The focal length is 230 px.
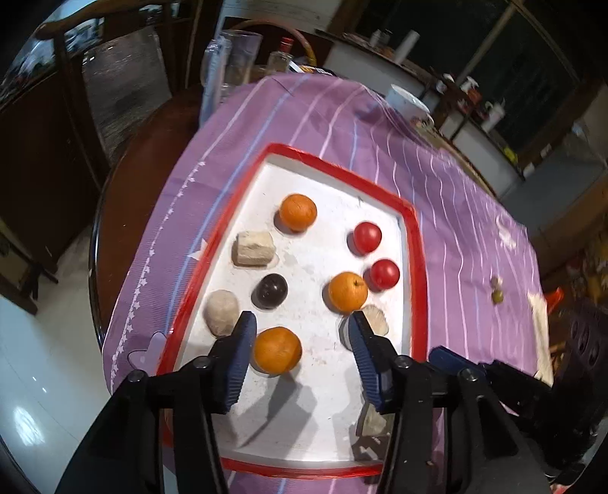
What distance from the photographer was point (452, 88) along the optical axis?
95.8 centimetres

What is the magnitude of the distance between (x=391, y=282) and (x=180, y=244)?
0.201m

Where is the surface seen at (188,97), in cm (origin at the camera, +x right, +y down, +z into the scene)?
(-23.0, -31.9, 34.9)

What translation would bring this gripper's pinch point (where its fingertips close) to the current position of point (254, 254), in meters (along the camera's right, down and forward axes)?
(-0.038, -0.036, 0.051)

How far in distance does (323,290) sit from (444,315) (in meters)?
0.169

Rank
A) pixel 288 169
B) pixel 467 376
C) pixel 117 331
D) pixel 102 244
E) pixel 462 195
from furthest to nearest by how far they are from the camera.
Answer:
pixel 462 195 → pixel 288 169 → pixel 102 244 → pixel 117 331 → pixel 467 376

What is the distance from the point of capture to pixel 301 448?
0.136 metres

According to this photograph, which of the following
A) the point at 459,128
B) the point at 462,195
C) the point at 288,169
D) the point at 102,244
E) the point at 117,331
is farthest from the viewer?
the point at 459,128

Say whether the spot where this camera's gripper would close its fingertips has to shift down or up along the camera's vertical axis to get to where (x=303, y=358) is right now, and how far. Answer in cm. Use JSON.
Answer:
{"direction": "down", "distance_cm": 4.7}

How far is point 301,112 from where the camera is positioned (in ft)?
0.931

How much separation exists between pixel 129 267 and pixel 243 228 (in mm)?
124

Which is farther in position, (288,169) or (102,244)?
(288,169)

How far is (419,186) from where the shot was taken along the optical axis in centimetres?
36.8

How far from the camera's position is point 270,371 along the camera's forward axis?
0.473 feet

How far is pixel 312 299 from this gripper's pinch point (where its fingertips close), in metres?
0.072

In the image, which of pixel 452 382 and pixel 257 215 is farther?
pixel 257 215

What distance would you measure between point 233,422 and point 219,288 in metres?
0.107

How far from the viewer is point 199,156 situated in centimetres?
22.8

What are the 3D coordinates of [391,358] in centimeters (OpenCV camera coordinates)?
(3.4, 3.9, 7.8)

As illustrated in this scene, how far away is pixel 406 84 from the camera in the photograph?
1103mm

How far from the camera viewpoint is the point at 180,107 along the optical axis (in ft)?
1.068

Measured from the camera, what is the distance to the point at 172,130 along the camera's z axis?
289 millimetres

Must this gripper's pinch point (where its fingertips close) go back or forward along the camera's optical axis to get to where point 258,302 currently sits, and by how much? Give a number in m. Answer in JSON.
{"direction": "forward", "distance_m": 0.054}

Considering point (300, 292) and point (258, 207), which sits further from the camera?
point (258, 207)

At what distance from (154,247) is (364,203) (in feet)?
0.810

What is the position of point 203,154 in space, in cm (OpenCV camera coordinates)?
(-11.2, -11.5, 23.0)

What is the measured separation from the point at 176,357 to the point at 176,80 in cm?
78.8
